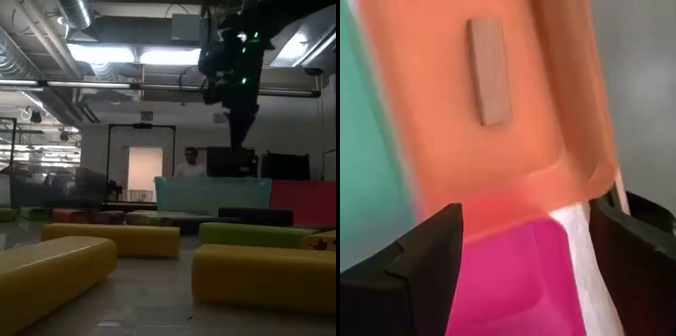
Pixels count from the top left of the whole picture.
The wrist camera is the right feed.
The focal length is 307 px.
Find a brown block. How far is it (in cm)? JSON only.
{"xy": [491, 71], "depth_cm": 23.1}
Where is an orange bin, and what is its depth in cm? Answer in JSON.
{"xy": [522, 112], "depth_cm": 25.1}
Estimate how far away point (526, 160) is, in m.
0.26
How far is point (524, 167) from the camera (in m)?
0.26
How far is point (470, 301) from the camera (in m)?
0.27
